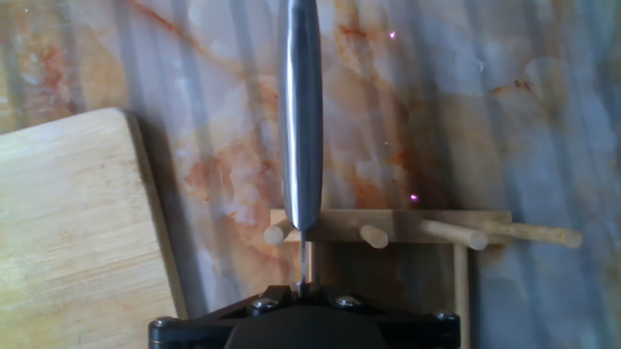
How far off is the point at (x=489, y=73) from whoever took this picture? Round it. Reply in plain English.

It's 30 centimetres away.

How far would I have to move to get from the point at (x=49, y=279) to the point at (x=489, y=73) in a straight line? Round it. Reply in plain English.

The distance is about 32 centimetres.

what depth is the point at (x=236, y=97) at
Round it. Reply in plain English.

About 30 centimetres from the camera.

how far away is the point at (x=49, y=279) from the camera in this shot
Round it. Reply in plain English.

About 28 centimetres from the camera.

